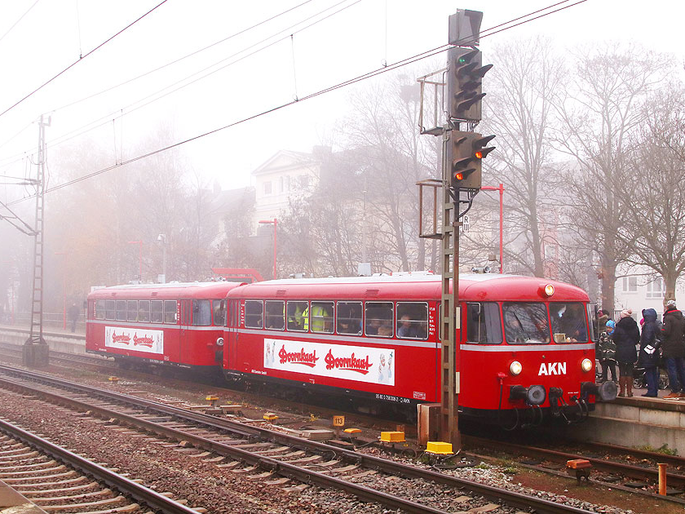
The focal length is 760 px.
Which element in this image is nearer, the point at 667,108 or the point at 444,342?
the point at 444,342

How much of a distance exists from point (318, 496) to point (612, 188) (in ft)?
66.0

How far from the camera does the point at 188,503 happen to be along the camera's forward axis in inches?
331

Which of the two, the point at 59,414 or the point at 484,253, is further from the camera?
the point at 484,253

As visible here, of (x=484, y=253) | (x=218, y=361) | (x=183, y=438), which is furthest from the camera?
(x=484, y=253)

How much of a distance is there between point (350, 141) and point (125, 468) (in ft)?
93.9

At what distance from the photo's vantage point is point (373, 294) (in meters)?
13.8

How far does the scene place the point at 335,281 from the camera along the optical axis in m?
15.3

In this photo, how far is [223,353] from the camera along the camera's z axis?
19894 millimetres

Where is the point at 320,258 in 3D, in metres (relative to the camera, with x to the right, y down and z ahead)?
(-1.12, 0.06, 39.41)

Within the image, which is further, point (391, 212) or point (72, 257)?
point (72, 257)

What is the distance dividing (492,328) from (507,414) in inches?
53.3

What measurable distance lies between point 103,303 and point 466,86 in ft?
61.8

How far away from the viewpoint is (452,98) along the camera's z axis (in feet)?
36.8

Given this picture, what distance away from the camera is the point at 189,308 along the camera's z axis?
2098 cm

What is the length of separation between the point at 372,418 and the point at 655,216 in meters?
12.8

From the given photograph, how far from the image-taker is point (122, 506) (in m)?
8.42

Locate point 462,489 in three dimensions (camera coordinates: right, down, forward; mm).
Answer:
(1419, 2746, 8927)

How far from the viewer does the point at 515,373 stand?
37.8 ft

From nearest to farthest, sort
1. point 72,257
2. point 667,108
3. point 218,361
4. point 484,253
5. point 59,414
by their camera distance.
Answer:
point 59,414, point 218,361, point 667,108, point 484,253, point 72,257

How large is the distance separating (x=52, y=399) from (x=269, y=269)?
909 inches

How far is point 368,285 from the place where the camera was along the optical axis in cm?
1413

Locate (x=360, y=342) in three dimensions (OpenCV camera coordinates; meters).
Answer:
(0.32, 1.58, 14.03)
